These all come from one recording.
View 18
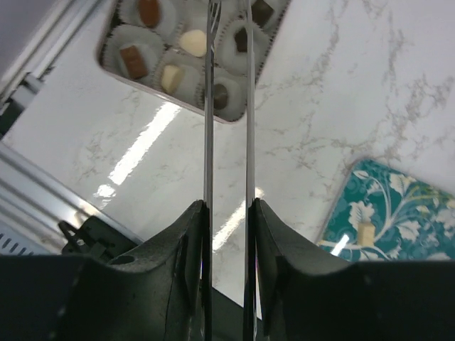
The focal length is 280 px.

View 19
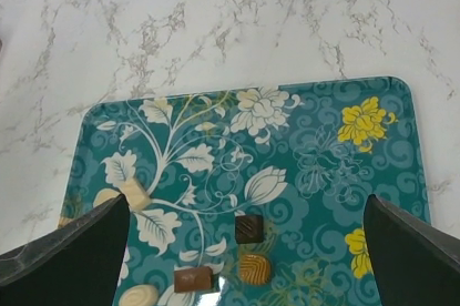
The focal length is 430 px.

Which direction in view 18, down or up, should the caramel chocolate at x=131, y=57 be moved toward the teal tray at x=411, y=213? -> Down
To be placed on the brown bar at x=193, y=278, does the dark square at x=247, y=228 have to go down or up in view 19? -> Down
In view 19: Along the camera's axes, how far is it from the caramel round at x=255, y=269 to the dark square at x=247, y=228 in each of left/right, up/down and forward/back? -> 0.3 inches left, 1.3 inches up and 0.9 inches forward
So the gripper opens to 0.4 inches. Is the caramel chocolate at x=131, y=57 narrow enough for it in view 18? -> No
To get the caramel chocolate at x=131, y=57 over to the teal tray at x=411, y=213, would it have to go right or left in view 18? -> Right
